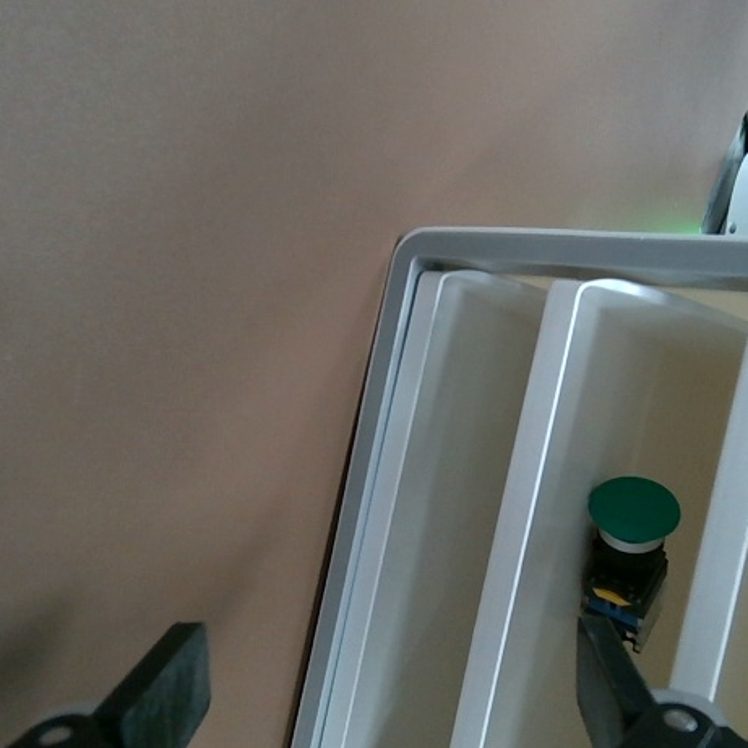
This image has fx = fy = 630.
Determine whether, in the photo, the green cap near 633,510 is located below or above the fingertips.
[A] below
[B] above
[B]
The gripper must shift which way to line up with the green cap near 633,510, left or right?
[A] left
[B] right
[B]
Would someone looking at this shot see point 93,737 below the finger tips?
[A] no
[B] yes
[B]
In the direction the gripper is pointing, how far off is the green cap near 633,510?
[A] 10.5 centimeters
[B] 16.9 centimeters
[A]
